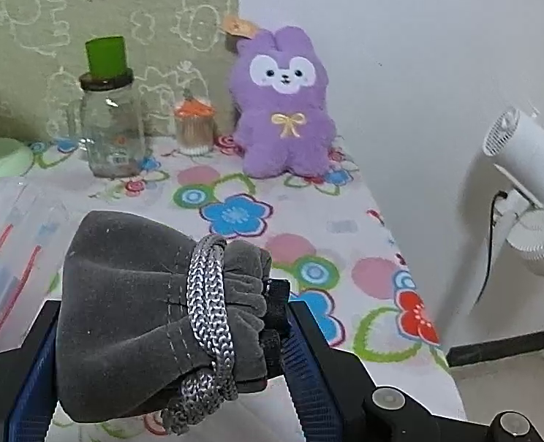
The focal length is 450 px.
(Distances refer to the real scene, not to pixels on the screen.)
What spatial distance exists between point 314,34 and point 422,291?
2.050 ft

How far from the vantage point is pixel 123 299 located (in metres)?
0.100

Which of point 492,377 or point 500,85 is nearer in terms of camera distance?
point 500,85

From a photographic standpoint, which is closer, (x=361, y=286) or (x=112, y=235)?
(x=112, y=235)

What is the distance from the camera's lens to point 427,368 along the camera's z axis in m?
0.358

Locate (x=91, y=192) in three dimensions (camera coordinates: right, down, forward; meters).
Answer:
(-0.237, -0.037, 0.558)

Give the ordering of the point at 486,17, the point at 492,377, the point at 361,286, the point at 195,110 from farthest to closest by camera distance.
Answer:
the point at 492,377
the point at 486,17
the point at 195,110
the point at 361,286

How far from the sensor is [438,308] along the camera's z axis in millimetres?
1036

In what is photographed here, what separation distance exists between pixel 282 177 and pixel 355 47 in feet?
0.836

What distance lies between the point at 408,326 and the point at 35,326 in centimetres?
36.0

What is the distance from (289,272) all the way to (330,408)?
0.372 metres

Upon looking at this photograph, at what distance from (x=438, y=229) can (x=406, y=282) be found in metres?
0.495

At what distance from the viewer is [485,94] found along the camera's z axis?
74.3cm

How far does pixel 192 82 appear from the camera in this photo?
67.5 centimetres

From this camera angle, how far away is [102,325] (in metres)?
0.098

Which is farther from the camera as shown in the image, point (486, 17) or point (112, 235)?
point (486, 17)

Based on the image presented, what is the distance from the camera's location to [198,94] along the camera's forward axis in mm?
687

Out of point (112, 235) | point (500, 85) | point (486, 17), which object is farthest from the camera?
point (500, 85)

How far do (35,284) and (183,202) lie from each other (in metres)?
0.417

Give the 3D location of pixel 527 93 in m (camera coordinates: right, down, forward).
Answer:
(0.509, -0.229, 0.750)

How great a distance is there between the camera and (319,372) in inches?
3.64

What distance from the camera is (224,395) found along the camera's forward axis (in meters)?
0.097

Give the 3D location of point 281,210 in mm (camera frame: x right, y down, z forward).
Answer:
(12, -13, 543)
